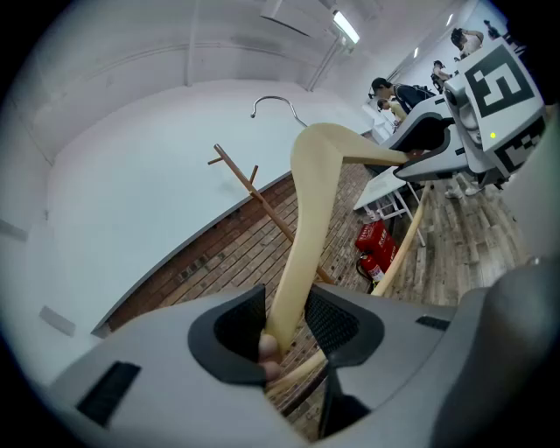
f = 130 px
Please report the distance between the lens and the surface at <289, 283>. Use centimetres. 8.3 centimetres
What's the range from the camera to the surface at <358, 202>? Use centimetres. 135.9 centimetres
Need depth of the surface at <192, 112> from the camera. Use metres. 0.832 metres
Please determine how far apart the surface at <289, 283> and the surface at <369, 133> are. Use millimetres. 4358 millimetres
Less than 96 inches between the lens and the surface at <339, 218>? yes
